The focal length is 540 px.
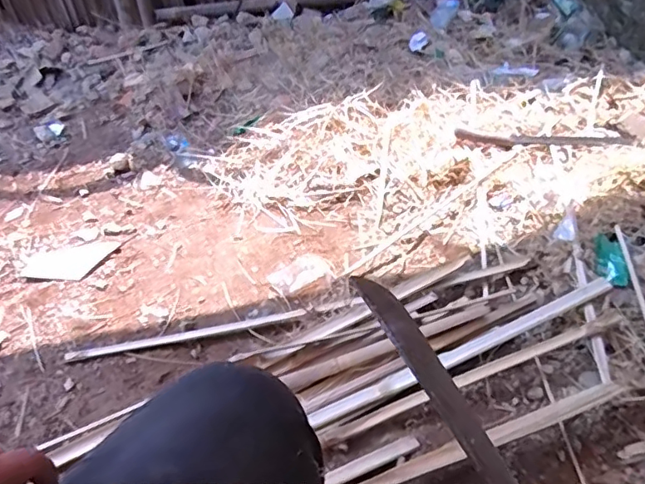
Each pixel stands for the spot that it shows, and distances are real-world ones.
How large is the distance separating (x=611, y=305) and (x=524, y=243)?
8.33 inches

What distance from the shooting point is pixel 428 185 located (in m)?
1.25

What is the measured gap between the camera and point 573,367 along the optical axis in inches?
36.41

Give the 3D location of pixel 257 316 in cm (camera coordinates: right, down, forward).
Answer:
(-12.5, 14.2, 103.9)

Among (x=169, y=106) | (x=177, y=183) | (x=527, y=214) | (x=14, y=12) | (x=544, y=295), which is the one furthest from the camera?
(x=14, y=12)

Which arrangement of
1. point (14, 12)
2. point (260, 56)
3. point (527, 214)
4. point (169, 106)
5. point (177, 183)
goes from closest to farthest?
point (527, 214) < point (177, 183) < point (169, 106) < point (260, 56) < point (14, 12)

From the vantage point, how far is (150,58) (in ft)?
5.87

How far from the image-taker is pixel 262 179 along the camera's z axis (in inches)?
52.24

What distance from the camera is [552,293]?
40.16 inches

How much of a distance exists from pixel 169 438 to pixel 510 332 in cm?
68.4

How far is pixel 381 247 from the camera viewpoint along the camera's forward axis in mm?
1168

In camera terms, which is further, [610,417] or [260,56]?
[260,56]

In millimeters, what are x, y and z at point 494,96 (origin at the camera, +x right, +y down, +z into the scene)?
(456, -386, 1440)

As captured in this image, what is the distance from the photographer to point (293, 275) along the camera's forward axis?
3.636 feet

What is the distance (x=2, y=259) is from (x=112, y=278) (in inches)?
10.42

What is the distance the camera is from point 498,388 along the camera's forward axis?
2.974 feet

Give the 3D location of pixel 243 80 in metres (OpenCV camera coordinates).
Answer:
(-0.253, -0.516, 1.736)

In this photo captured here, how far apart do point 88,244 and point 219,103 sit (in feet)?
2.11

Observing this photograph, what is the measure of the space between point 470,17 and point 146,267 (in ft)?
4.59

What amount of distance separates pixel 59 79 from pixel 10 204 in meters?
0.63

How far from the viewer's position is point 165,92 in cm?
164.0

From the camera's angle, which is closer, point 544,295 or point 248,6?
point 544,295

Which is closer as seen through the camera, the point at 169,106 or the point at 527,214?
the point at 527,214
